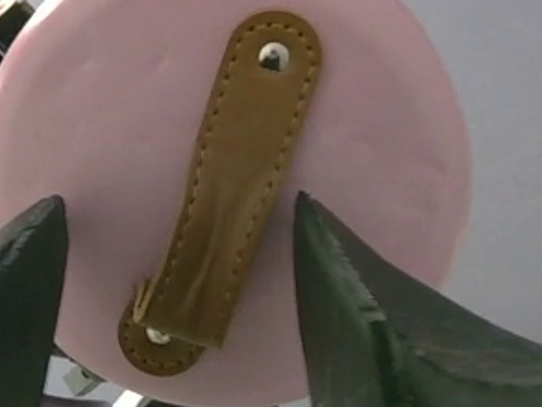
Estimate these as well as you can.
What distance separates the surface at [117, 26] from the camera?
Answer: about 14.4 centimeters
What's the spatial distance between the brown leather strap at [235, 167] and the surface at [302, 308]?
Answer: about 3.5 centimeters
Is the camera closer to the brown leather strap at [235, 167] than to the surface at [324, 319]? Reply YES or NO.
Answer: NO
